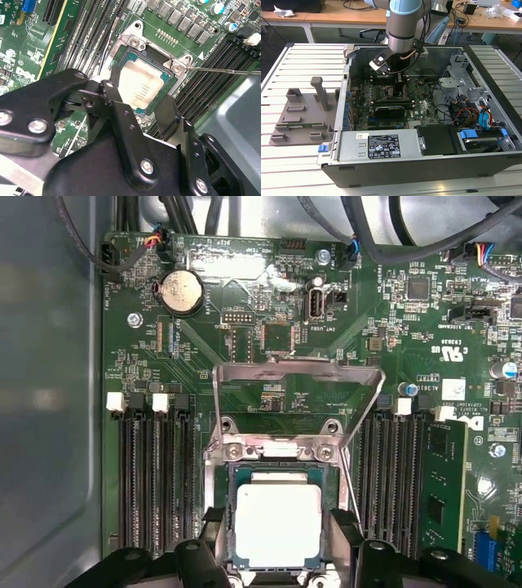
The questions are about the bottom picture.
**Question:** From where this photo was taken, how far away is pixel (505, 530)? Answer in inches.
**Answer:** 6 inches.

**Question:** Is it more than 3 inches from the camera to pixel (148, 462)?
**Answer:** Yes.

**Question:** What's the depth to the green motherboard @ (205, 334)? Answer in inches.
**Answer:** 7 inches.

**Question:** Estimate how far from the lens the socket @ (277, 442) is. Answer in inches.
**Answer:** 6 inches.

